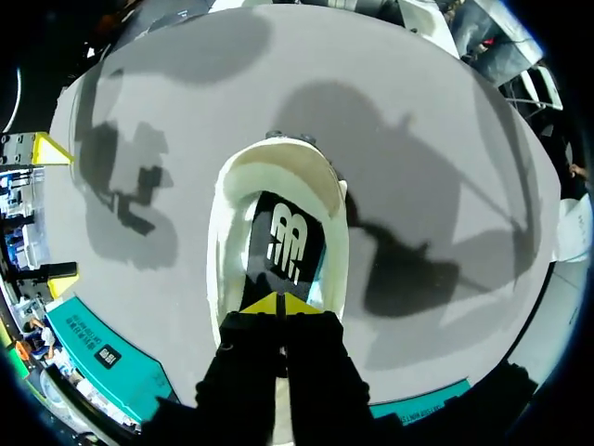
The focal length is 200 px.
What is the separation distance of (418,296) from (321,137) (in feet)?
0.69

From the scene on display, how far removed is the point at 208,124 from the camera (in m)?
0.17

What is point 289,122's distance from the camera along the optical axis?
16.7 centimetres

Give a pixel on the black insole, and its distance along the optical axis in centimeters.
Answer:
(288, 242), 14.4 centimeters

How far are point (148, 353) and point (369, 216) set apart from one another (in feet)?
1.52

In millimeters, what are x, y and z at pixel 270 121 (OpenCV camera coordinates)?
(-17, -94, 168)

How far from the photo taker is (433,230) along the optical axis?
0.561 feet

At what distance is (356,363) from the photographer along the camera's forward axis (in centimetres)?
21.0

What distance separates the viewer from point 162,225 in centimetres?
19.7

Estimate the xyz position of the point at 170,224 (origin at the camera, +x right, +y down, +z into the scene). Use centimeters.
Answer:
(-13.5, 0.4, 19.5)

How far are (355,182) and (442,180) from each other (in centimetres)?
10.4

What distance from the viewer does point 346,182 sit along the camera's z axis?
0.17m

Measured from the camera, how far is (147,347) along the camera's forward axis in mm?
250

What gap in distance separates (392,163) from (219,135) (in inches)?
6.71

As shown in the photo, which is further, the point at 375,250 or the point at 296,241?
the point at 375,250

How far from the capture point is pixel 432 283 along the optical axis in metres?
0.18

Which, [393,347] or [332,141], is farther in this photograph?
[393,347]
